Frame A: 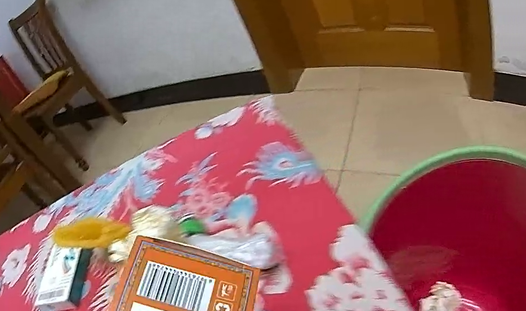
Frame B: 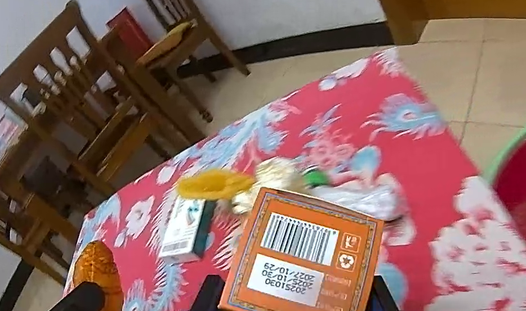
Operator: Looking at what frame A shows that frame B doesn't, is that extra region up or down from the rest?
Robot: up
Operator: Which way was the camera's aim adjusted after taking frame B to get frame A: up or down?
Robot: up
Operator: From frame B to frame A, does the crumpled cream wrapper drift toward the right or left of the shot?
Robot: left
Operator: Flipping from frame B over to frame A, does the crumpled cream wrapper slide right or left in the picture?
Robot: left
